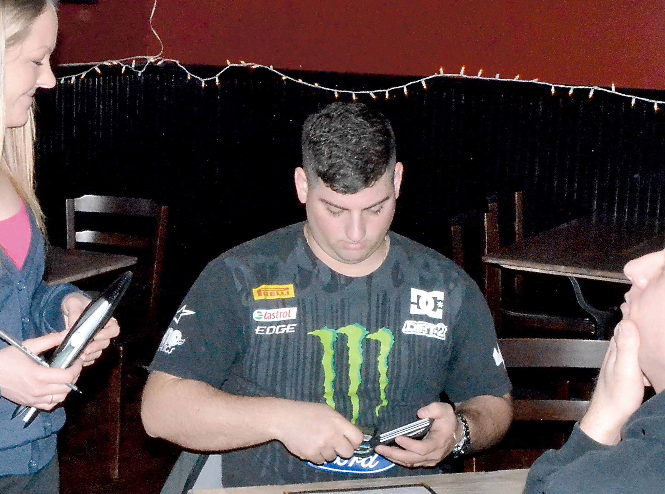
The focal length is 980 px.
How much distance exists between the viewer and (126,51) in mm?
6126

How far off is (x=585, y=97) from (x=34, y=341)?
4087mm

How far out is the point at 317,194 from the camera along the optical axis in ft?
6.60

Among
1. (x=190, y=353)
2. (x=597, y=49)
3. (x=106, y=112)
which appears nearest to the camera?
(x=190, y=353)

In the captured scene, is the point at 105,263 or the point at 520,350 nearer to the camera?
the point at 520,350

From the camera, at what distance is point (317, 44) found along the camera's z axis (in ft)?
19.0

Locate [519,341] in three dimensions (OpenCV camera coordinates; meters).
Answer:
(0.44, 0.22, 2.32)

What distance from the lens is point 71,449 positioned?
4.07 meters

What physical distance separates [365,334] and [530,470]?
701 mm

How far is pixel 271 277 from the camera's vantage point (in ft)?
6.61

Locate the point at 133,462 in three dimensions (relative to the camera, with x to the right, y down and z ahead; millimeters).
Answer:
(-824, 896, 4011)

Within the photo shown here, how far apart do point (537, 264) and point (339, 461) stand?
2.36 meters

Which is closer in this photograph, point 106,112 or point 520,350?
point 520,350

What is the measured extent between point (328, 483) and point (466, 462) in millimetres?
1415

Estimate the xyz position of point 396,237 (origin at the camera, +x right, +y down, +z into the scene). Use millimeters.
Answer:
(139, -21, 2154)

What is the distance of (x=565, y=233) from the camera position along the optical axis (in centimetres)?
470

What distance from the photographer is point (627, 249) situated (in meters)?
4.33

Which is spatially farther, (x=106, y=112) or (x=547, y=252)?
(x=106, y=112)

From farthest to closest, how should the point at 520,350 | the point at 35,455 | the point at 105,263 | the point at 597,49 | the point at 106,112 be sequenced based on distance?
the point at 106,112 → the point at 597,49 → the point at 105,263 → the point at 520,350 → the point at 35,455

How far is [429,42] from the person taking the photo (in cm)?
544

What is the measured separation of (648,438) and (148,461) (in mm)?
3192

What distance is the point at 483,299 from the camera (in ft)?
6.91

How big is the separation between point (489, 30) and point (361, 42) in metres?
0.75
